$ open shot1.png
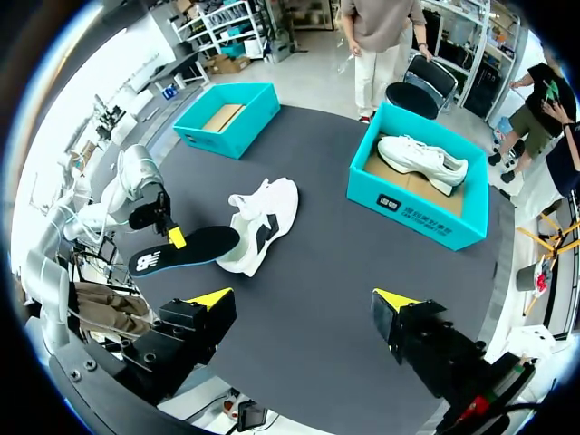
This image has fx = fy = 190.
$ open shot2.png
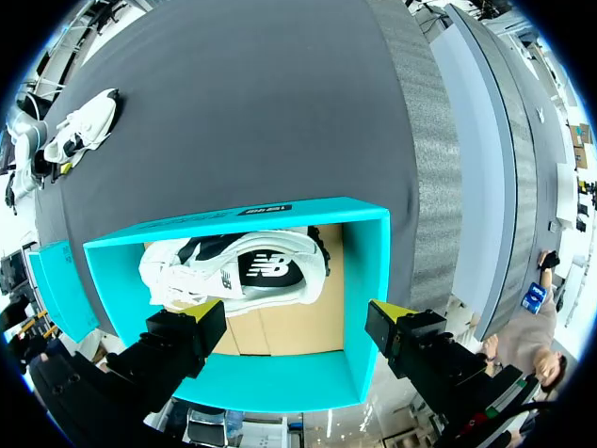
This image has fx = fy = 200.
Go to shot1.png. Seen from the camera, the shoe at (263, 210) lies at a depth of 445 mm.
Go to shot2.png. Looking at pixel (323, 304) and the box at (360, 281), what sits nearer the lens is the box at (360, 281).
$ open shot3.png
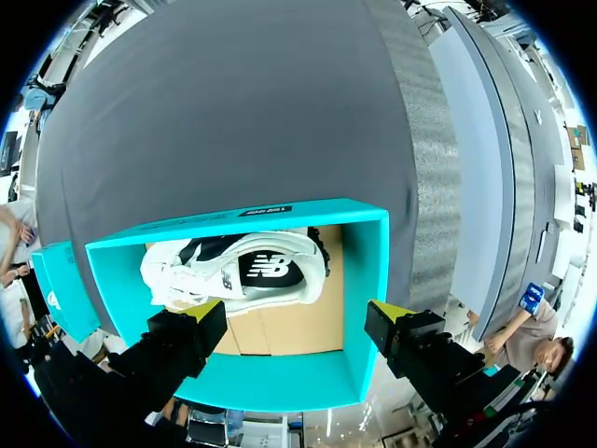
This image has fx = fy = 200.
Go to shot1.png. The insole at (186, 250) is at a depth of 324 mm.
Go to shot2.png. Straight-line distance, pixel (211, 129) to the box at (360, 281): 297 mm.
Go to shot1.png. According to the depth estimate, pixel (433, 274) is 412 mm from the camera.
